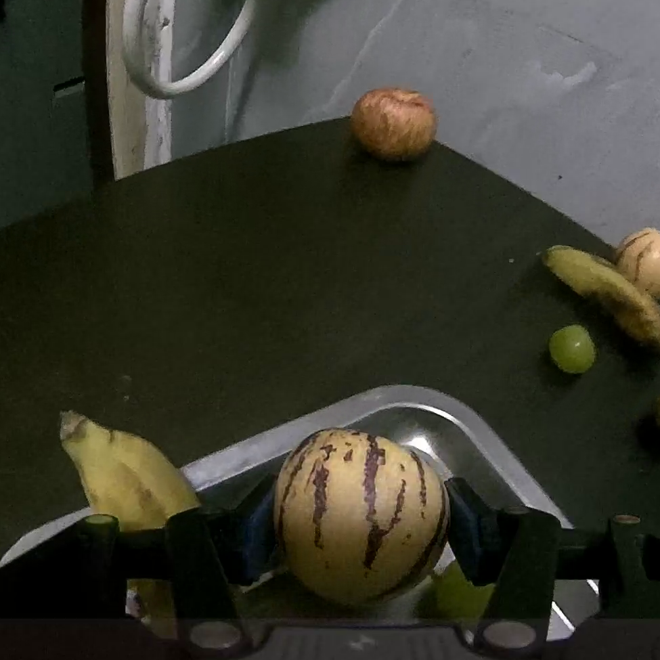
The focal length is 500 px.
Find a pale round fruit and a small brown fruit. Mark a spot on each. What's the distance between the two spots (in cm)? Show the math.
Pale round fruit: at (359, 505), depth ≈ 12.2 cm
Small brown fruit: at (392, 122), depth ≈ 34.4 cm
Offset in the image plane ≈ 21.8 cm
Depth offset = 34.4 − 12.2 = 22.2 cm
Distance = √(offset in the image plane² + depth offset²) = √(21.8² + 22.2²) = 31.1 cm
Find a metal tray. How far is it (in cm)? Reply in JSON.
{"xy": [423, 419], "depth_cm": 20.8}
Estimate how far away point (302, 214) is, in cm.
30.8
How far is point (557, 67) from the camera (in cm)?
32.9
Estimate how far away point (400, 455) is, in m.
0.132
